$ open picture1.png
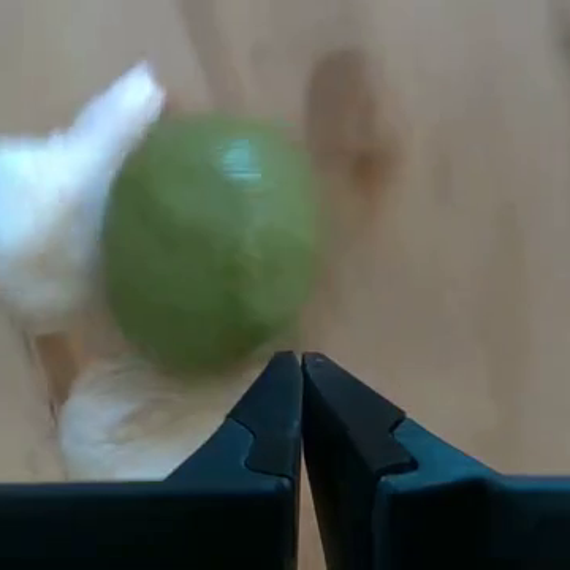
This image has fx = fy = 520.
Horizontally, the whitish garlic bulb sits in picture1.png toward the left.
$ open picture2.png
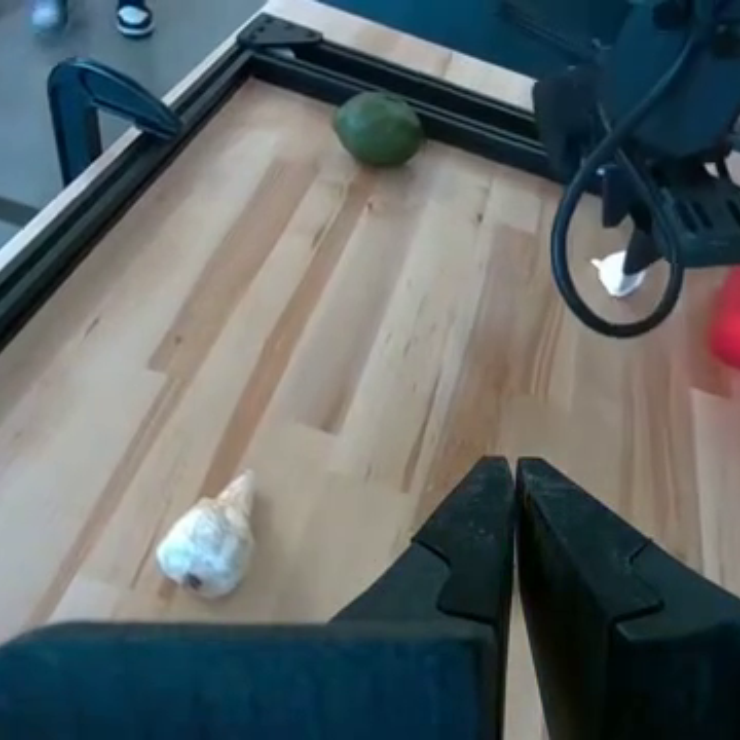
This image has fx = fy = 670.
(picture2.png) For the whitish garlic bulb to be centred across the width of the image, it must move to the right.
